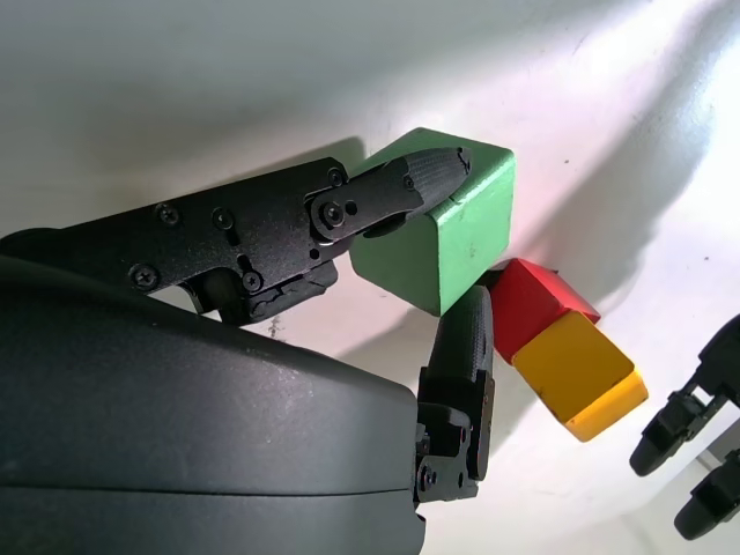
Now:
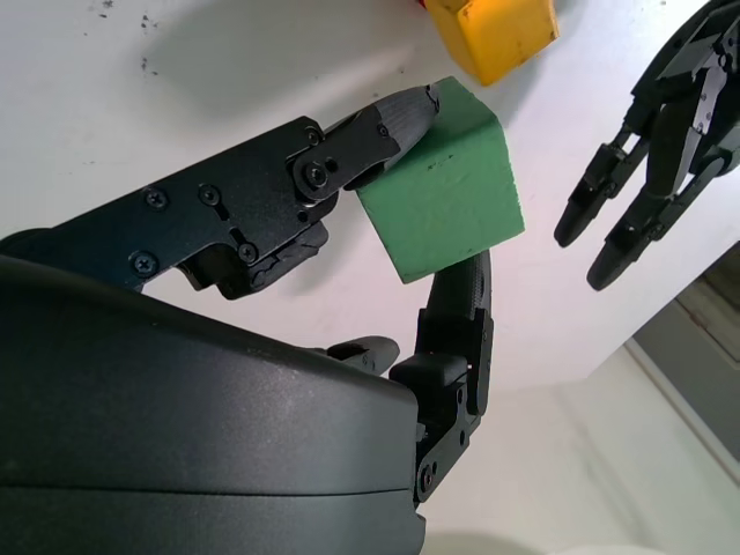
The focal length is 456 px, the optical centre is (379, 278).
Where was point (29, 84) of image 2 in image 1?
hidden
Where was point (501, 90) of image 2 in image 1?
hidden
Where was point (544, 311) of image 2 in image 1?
[608, 469]
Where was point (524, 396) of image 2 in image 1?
[590, 527]
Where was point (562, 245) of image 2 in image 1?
[639, 474]
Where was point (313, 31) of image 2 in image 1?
[402, 361]
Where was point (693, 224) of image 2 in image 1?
out of view
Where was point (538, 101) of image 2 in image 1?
hidden
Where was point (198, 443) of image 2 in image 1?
on the gripper
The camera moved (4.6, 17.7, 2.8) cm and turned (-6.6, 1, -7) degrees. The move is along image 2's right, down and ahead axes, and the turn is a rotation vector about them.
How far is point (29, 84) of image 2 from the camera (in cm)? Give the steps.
In image 1: hidden, so can't triangulate
Depth ~ 25.8 cm
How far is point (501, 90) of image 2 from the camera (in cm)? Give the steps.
In image 1: hidden, so can't triangulate
Depth ~ 35.4 cm
